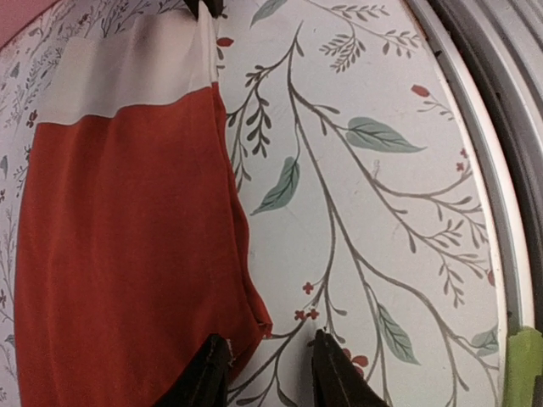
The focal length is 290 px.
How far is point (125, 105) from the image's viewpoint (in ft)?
0.469

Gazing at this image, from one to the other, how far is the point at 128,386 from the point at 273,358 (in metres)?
0.075

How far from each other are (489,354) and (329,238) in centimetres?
8.7

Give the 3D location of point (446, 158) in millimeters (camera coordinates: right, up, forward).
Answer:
(74, 17, 104)

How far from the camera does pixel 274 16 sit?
5.48 inches

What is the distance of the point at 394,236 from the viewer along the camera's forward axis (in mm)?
103

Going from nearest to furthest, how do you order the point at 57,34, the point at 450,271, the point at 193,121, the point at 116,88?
the point at 450,271 < the point at 193,121 < the point at 116,88 < the point at 57,34

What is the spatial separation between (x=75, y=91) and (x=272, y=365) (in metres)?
0.205

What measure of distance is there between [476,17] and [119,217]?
22.2 centimetres

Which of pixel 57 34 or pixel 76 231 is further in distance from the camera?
pixel 57 34

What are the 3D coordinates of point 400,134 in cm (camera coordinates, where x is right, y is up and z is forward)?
(5.5, 2.7, 11.1)

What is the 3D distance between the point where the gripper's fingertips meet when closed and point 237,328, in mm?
18

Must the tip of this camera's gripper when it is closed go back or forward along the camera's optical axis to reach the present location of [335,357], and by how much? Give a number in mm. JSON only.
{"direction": "back", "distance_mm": 20}

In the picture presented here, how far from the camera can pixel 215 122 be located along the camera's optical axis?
0.125 m

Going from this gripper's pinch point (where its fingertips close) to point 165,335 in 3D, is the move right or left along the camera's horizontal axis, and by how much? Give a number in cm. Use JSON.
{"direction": "left", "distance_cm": 4.5}

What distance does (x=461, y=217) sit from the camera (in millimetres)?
98

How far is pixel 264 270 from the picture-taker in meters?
0.112

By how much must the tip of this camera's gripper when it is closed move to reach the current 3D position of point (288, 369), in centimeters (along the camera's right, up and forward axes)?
(0.7, -1.5, 0.7)

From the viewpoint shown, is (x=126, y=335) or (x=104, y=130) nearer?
(x=126, y=335)

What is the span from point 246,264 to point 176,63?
0.115 meters

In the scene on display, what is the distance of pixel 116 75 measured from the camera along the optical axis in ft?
0.506

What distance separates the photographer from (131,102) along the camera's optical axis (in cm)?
14.3

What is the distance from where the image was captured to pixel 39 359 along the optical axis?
0.118 metres

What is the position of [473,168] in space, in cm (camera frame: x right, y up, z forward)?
(9.5, 1.5, 11.1)

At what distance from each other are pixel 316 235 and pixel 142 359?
0.096 metres

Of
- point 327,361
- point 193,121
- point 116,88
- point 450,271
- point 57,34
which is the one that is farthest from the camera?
point 57,34

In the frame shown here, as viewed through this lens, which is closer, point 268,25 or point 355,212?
point 355,212
